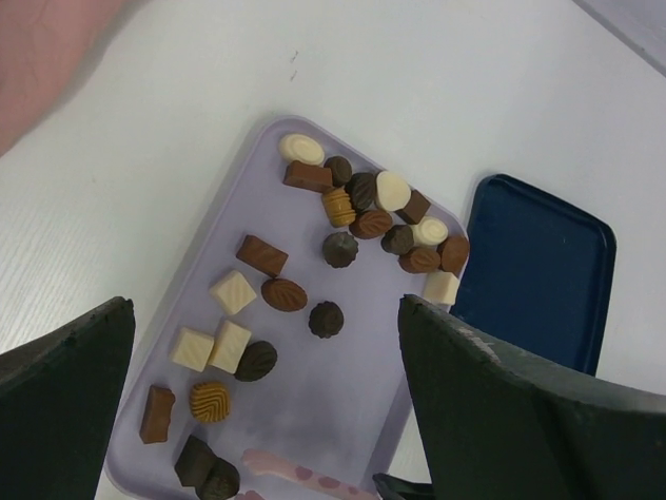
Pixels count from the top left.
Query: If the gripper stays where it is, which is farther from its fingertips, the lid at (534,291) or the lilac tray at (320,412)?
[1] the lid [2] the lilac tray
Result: 1
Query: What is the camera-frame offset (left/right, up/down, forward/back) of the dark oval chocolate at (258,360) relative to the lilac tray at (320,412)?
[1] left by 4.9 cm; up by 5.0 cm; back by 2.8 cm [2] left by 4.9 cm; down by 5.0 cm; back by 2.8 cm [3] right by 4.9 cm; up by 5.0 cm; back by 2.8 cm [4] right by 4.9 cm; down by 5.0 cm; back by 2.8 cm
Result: 1
